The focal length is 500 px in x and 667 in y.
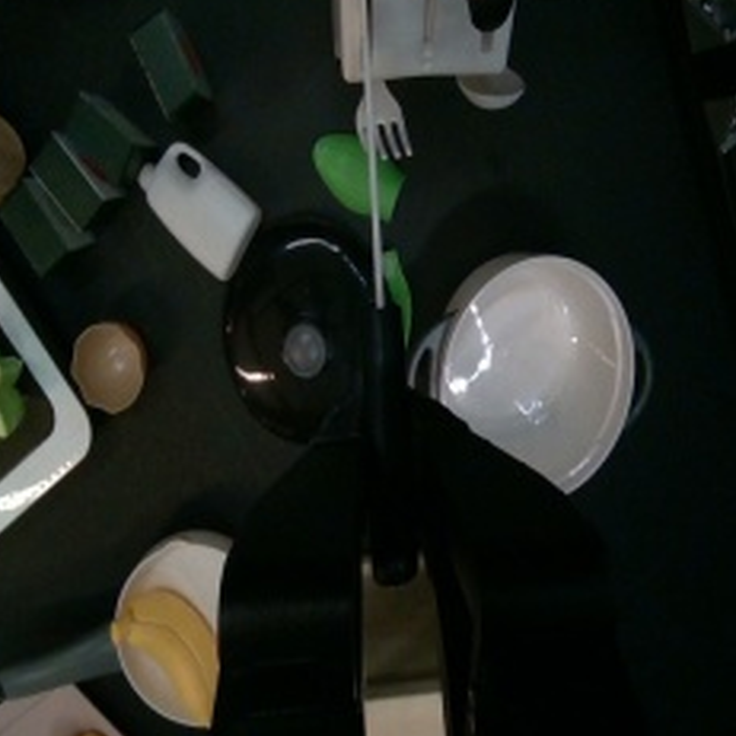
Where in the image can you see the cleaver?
(377,304)

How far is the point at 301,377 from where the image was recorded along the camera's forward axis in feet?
1.08

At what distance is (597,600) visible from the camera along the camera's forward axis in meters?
0.07

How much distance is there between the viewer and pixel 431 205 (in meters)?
0.32

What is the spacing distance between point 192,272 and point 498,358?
20.6 cm

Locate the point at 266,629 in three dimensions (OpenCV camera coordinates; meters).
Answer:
(-0.015, 0.028, 0.072)

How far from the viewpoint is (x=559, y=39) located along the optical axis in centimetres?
30.2

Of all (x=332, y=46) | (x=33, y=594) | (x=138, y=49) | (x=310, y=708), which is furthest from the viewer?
(x=33, y=594)

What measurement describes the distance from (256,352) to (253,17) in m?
0.15

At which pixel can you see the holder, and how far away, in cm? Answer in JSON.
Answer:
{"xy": [425, 11], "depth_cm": 19.3}

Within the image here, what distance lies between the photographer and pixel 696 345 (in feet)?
1.14

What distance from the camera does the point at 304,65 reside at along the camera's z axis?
297 millimetres

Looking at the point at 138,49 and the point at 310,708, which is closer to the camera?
the point at 310,708

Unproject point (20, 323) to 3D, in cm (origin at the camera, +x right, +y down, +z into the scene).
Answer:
(-20.4, -2.0, 28.9)

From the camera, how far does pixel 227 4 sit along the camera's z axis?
0.946ft

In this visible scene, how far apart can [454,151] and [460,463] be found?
0.804 feet

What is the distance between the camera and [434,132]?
30.9 centimetres

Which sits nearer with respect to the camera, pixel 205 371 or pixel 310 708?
pixel 310 708

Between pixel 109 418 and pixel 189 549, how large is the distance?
0.09 metres
